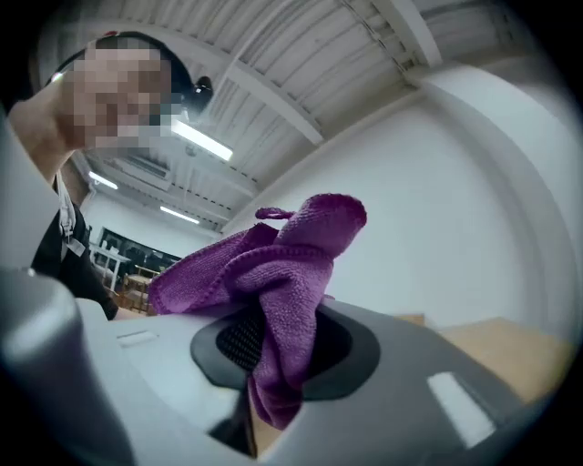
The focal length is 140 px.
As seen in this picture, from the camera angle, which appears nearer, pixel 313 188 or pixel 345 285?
pixel 345 285

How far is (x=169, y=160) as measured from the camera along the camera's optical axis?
213.1 cm

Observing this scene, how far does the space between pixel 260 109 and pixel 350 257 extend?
1.989 metres

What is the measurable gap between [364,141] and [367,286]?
4.348ft

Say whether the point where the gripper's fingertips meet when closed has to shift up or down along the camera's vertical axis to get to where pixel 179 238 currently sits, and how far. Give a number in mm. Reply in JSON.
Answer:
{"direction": "down", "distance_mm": 227}

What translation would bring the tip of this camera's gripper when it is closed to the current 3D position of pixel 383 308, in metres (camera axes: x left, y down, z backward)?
(-0.540, 0.396, -0.524)

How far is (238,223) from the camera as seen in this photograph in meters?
3.213

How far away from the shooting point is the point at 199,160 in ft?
6.756

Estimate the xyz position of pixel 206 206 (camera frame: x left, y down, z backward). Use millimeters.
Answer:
(2240, -612, -3358)

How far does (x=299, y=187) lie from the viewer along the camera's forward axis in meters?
1.753

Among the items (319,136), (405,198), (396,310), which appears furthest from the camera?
(319,136)

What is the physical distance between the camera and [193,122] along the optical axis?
4.994 feet

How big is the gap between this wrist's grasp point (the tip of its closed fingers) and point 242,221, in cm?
306.6

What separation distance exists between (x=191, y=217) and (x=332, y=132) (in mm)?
4333

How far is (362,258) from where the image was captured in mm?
853

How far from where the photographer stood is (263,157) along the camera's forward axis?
7.090 ft

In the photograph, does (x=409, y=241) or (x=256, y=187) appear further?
(x=256, y=187)

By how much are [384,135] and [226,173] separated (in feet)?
8.136

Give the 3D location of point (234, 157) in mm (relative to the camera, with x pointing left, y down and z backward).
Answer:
(973, -1254, -2186)

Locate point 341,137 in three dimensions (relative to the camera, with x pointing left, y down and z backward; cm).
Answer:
(-57.9, -102.9, -134.2)

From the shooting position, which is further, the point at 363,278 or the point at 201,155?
the point at 201,155

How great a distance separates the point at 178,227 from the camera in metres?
3.610

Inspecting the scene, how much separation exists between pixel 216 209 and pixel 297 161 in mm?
2754

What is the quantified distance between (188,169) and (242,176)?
48.76 inches

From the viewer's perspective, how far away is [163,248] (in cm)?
322.1

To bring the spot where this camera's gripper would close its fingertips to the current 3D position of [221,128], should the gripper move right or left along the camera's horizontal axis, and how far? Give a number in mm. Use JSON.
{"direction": "left", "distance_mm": 1006}

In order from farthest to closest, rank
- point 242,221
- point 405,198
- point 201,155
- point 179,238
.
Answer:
point 179,238 → point 242,221 → point 201,155 → point 405,198
